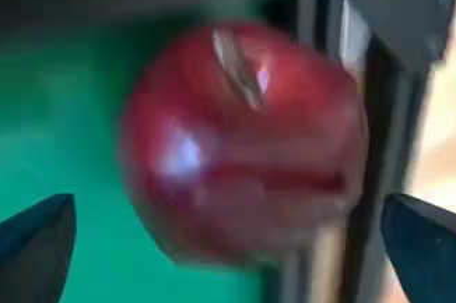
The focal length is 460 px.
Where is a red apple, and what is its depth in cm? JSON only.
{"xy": [241, 144], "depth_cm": 11.4}
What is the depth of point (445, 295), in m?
0.085
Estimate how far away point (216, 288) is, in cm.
21.0
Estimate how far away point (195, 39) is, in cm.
12.4
